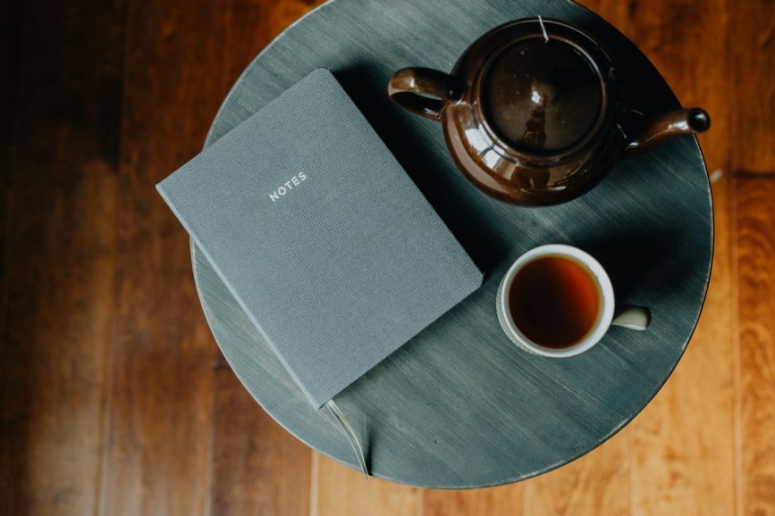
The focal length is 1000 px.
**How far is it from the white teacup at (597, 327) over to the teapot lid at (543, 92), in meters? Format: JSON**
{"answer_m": 0.191}

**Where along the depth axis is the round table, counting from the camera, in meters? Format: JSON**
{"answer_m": 0.801}

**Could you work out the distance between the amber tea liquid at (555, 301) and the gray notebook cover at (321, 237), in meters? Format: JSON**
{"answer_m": 0.187}

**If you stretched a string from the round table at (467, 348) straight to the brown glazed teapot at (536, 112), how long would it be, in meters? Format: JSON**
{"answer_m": 0.221}

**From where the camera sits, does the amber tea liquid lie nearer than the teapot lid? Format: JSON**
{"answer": false}

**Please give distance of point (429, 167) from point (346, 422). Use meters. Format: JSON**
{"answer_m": 0.213}

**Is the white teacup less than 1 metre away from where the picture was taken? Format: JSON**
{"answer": true}

